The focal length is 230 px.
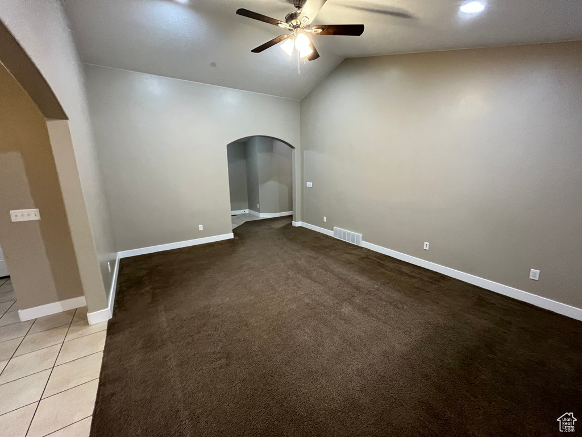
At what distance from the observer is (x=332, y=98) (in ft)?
15.0

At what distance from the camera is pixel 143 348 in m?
2.04

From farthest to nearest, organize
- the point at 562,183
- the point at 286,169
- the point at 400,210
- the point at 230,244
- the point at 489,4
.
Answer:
the point at 286,169 → the point at 230,244 → the point at 400,210 → the point at 562,183 → the point at 489,4

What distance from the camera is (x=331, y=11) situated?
2.68 meters

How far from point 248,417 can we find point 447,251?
320 cm

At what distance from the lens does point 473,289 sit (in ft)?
9.65

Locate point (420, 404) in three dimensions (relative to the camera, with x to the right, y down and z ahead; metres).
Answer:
(0.85, 1.23, 1.52)

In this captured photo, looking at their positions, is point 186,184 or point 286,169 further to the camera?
point 286,169

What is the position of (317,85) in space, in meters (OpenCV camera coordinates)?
(0.57, -2.81, 4.88)

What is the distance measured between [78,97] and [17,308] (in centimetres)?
251

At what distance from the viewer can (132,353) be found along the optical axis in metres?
1.99

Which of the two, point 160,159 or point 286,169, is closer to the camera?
point 160,159

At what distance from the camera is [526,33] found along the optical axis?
220 cm

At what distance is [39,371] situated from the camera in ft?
6.03

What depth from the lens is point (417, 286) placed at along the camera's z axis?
119 inches

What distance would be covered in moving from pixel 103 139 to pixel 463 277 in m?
5.75

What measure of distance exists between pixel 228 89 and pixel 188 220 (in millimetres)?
2676

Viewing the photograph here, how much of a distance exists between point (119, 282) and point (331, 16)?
4.44 meters

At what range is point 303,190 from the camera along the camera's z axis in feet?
18.9

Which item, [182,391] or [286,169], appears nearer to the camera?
[182,391]

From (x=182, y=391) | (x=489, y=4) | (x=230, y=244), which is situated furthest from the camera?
(x=230, y=244)

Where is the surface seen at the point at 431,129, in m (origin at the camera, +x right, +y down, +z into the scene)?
(1.97, -1.25, 3.24)

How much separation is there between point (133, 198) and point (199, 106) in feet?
6.69
